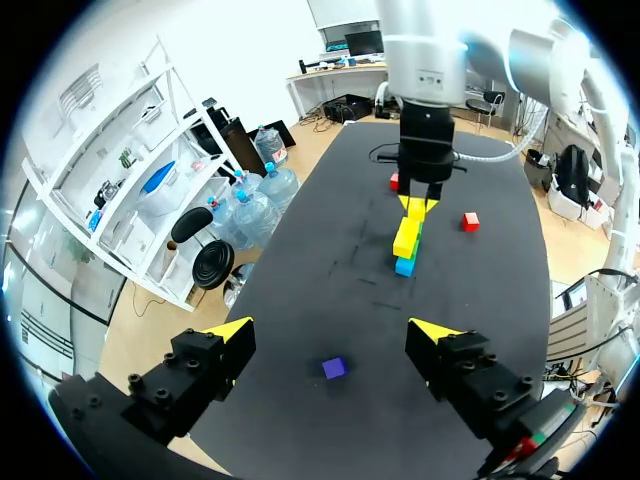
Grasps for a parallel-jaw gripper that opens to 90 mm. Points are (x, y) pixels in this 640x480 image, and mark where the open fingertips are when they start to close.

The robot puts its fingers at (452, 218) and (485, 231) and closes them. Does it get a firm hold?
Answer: Yes

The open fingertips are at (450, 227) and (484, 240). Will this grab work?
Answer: No

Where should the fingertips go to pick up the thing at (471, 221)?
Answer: [[460, 216], [479, 233]]

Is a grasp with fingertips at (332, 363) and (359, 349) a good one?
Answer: No

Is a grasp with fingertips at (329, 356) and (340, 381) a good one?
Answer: Yes

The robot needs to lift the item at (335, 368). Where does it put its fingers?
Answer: [[322, 372], [352, 363]]

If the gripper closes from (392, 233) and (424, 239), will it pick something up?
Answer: Yes

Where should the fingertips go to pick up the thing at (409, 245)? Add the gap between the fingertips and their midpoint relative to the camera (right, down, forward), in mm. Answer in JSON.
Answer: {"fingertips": [[393, 233], [423, 236]], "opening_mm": 55, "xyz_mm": [140, -16, 355]}

